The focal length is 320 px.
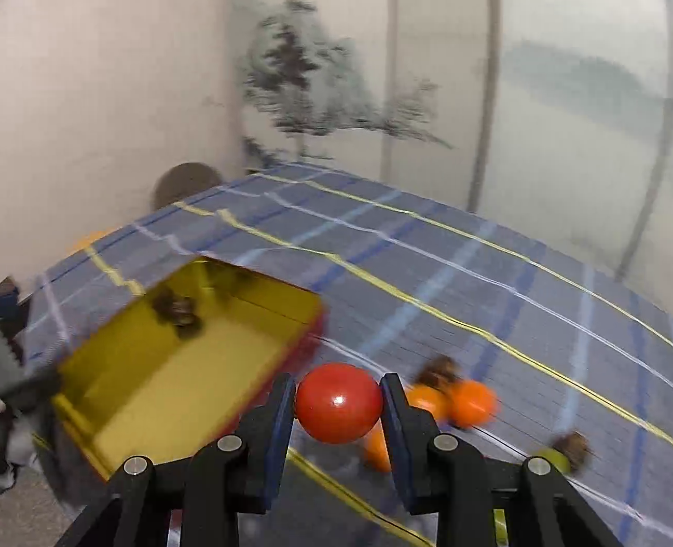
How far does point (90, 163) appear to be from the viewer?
118.5 cm

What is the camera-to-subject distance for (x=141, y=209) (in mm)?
1516

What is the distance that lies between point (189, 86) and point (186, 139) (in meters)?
0.321

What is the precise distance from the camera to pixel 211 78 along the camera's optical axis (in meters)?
1.512

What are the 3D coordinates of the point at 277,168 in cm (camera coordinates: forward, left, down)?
(79.1, 15.3, -27.4)

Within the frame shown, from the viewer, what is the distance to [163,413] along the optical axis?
231mm

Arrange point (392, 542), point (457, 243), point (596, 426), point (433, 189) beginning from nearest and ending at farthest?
point (392, 542)
point (596, 426)
point (457, 243)
point (433, 189)

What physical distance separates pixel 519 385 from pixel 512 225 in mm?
703

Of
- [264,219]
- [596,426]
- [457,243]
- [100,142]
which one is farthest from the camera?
[100,142]

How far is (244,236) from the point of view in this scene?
48.8cm

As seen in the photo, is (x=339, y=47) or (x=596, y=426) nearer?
(x=596, y=426)

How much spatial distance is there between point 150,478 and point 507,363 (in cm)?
31.5

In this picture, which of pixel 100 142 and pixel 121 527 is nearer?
pixel 121 527

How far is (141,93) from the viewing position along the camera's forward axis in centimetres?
124.2

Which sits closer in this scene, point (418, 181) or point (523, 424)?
point (523, 424)

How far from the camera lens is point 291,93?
1.391 meters

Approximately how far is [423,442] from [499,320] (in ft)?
1.002

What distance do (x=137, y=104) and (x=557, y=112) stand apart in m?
1.781

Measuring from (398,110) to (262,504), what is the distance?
124.4 centimetres

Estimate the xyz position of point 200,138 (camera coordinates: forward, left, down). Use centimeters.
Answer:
(164.6, 79.5, -80.9)

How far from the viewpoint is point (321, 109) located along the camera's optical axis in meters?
1.334

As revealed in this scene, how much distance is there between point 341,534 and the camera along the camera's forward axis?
6.17 inches

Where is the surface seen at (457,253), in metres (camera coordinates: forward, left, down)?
(0.454, -0.181, -0.033)
